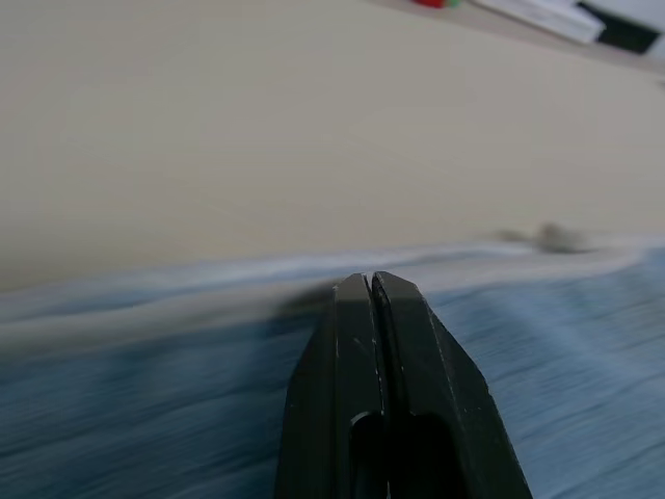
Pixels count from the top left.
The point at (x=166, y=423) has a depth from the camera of 75 mm.
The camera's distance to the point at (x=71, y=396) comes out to 74 mm.
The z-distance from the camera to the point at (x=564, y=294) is 124 mm.
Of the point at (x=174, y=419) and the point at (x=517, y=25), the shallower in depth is the point at (x=174, y=419).
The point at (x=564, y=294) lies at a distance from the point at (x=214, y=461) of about 108 mm.
